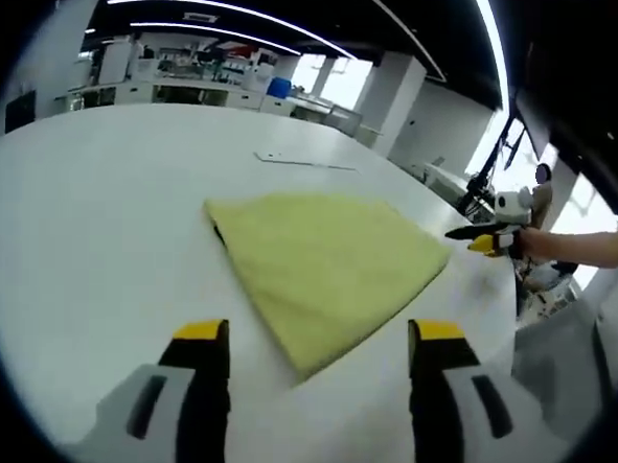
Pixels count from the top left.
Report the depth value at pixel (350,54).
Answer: about 180.4 in
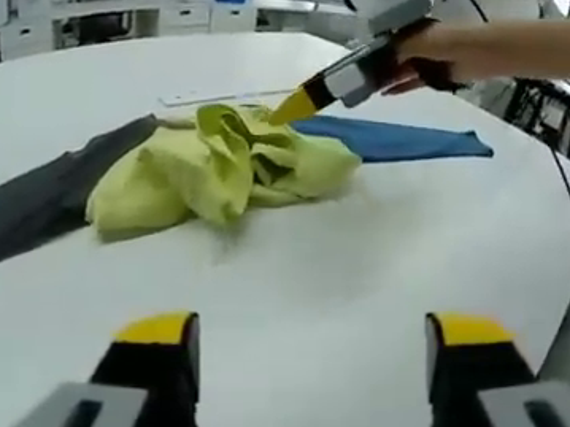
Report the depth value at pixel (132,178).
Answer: about 11.8 in
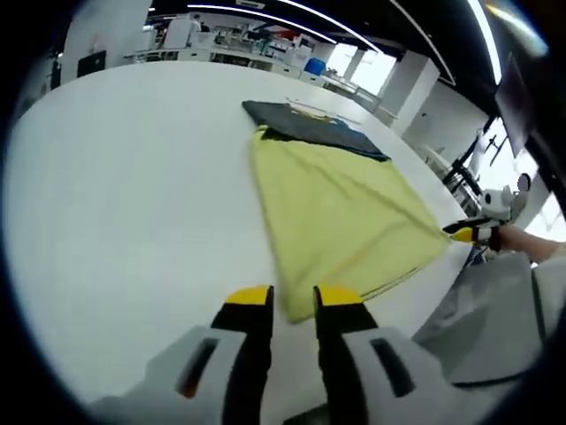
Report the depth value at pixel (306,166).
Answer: about 9.7 in
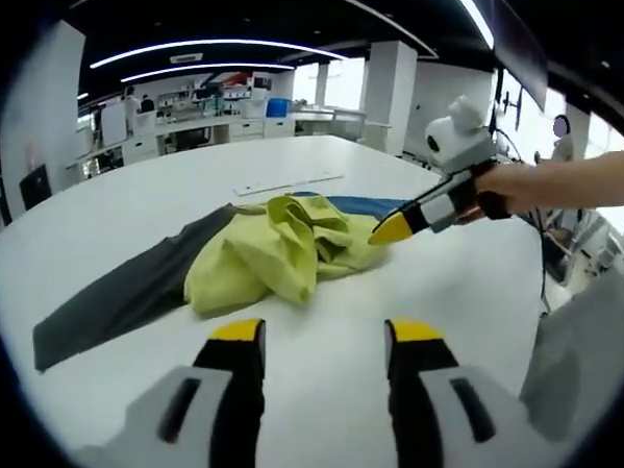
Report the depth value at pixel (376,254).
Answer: about 11.7 in
